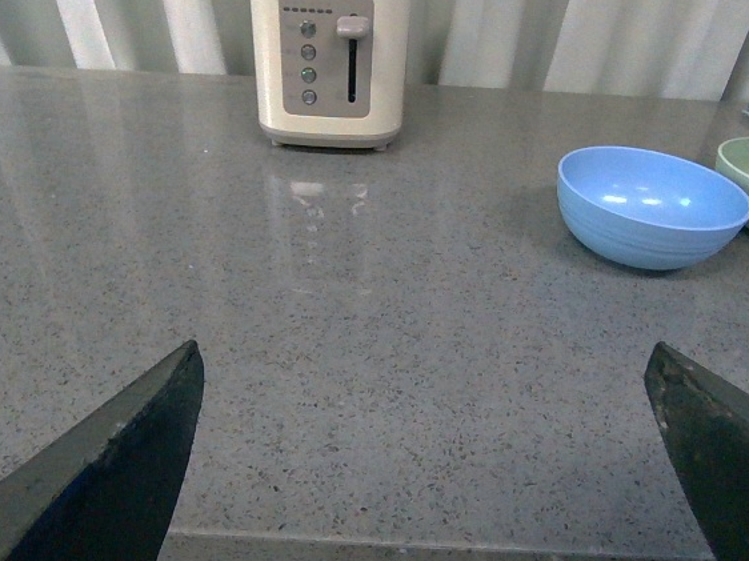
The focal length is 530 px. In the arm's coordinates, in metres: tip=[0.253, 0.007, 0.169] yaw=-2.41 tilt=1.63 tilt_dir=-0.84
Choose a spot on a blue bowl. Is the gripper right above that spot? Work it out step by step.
Blue bowl: pixel (635, 231)
Going straight down, the gripper lands: below the image
Error right in the image ≈ 0.165 m
Error up in the image ≈ 0.230 m
Image right, in the arm's axes = (cos(yaw), sin(yaw)) = (cos(-2.41), sin(-2.41)) = (-0.744, -0.668)
Image up, in the arm's axes = (-sin(yaw), cos(yaw)) = (0.668, -0.744)
Move = error right × image right + error up × image up = 0.165 × (-0.744, -0.668) + 0.230 × (0.668, -0.744) = (0.031, -0.281) m
New position = tip + move = (0.253, 0.007) + (0.031, -0.281) = (0.284, -0.274) m
Distance to move = √(0.031² + (-0.281)²) = 0.283 m
Lined up (within 0.02 m)? 0.283 ≥ 0.02, so no
